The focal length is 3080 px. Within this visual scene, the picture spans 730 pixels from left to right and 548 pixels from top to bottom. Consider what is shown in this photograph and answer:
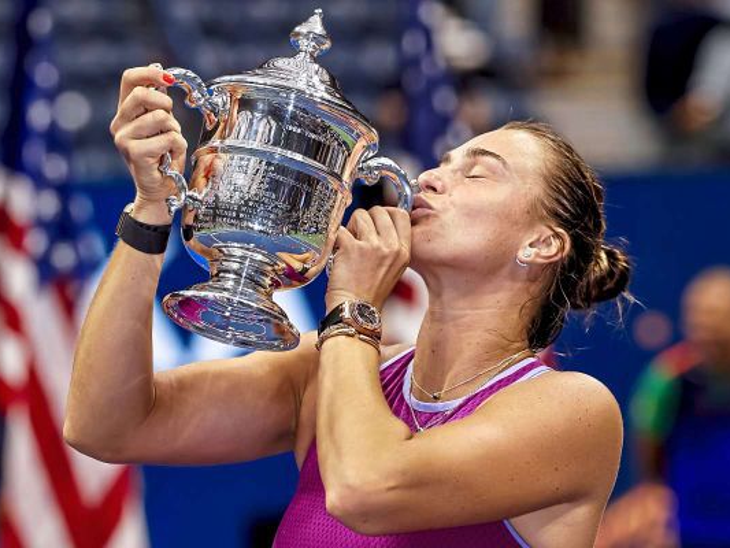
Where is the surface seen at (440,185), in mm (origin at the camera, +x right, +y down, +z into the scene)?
(112, -131, 4563)

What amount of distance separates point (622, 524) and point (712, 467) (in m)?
0.43

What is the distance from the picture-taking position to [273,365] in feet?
15.7

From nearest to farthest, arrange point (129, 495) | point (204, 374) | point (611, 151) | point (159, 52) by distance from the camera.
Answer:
point (204, 374) < point (129, 495) < point (159, 52) < point (611, 151)

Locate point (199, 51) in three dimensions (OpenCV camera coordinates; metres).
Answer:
(-0.70, -0.94, 13.01)

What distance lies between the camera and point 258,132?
414 centimetres

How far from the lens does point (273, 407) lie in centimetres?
472

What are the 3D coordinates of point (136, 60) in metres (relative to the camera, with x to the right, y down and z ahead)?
(-1.03, -0.96, 13.87)

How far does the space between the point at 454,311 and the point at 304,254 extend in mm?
461

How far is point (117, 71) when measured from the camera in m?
13.7

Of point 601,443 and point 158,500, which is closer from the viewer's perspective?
point 601,443

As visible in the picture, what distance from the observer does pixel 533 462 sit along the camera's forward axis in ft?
13.6

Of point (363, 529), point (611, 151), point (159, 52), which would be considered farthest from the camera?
point (611, 151)

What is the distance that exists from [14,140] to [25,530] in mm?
1350

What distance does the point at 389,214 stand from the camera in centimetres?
436

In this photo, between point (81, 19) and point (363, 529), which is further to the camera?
point (81, 19)

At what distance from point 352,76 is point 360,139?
9917mm

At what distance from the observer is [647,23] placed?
1614cm

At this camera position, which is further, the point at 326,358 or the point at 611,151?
the point at 611,151

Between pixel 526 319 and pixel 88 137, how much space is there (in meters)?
8.42

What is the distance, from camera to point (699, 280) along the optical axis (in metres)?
10.3

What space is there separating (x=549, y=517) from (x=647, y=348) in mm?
6088

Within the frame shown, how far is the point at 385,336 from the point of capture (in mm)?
8859
